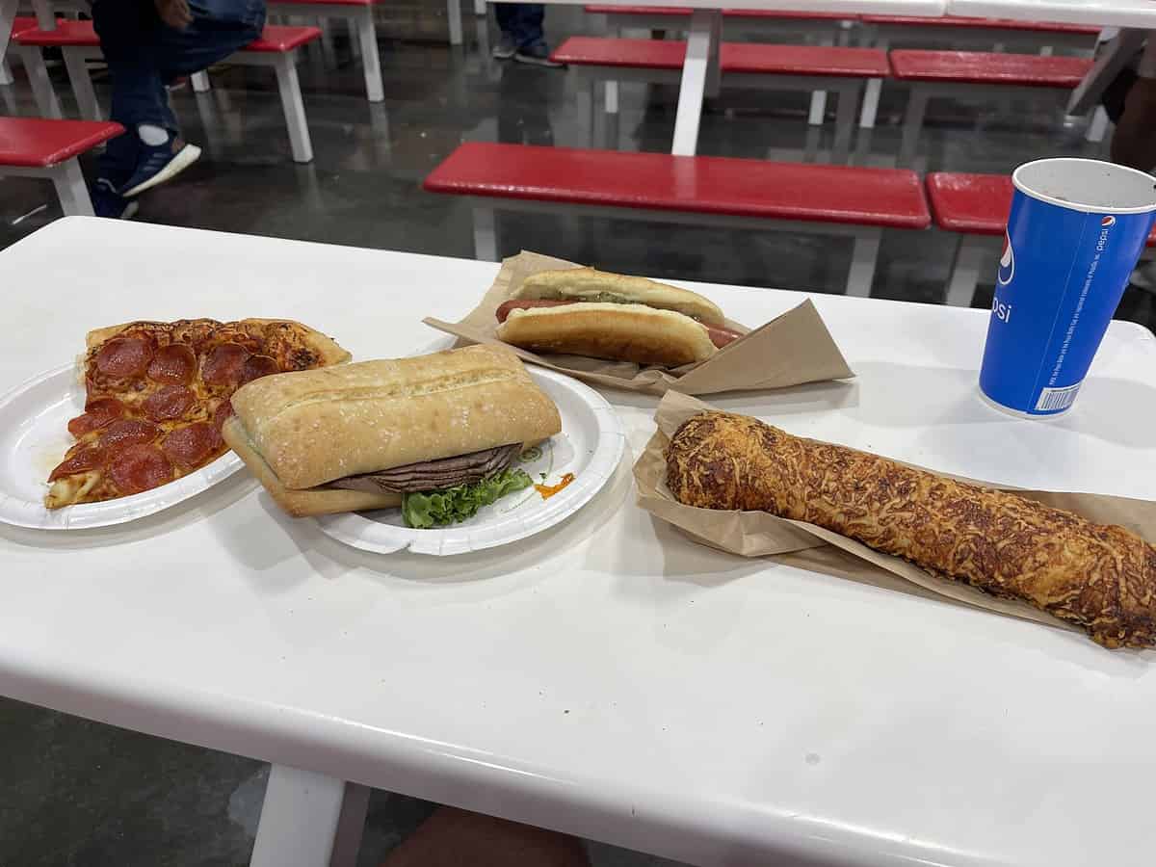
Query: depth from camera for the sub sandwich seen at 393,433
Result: 24.2 inches
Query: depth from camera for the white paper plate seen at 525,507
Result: 24.6 inches
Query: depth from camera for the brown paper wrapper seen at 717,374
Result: 29.1 inches
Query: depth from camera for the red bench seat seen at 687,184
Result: 57.5 inches
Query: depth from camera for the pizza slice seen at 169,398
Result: 27.5 inches
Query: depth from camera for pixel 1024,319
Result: 27.4 inches
